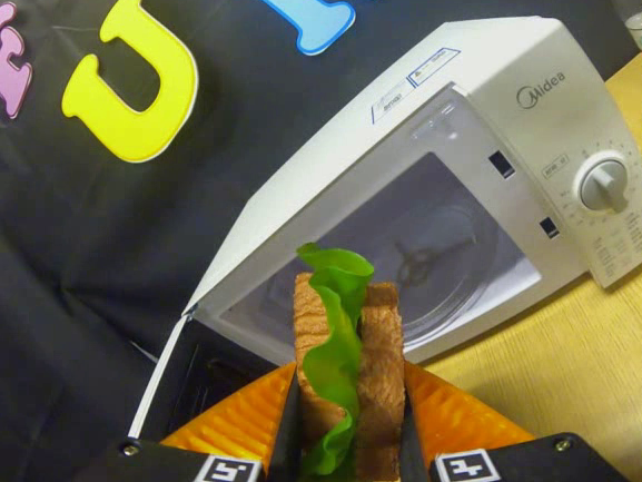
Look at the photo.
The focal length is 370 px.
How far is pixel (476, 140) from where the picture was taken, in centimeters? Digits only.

17.6

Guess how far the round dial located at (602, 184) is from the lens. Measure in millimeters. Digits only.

173

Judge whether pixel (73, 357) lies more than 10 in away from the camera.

yes

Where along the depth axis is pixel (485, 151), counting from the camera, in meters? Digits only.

0.179

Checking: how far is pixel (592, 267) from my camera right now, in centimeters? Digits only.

21.7

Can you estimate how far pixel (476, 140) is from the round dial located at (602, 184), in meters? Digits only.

0.096

